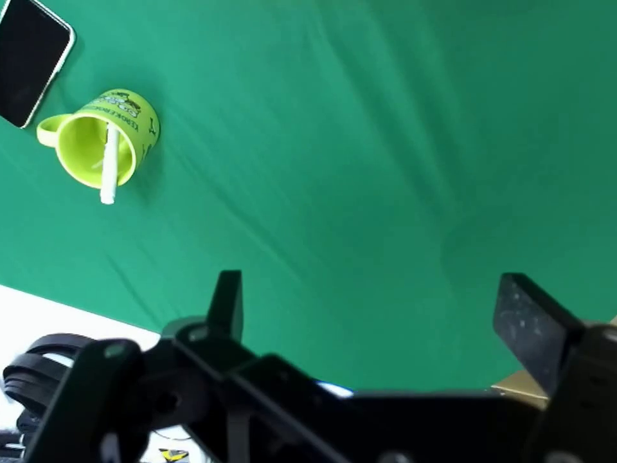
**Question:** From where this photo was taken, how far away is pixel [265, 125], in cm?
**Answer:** That's 57.4 centimeters.

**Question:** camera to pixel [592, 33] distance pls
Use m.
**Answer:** 0.520 meters.

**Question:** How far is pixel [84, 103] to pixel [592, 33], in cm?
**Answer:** Around 57.7 centimeters, point to point.

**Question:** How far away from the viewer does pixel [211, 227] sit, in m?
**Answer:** It's about 0.654 meters away.

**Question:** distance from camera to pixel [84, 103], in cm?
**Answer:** 56.1 centimeters.

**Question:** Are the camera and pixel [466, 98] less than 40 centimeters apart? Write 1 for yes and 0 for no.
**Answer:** 0

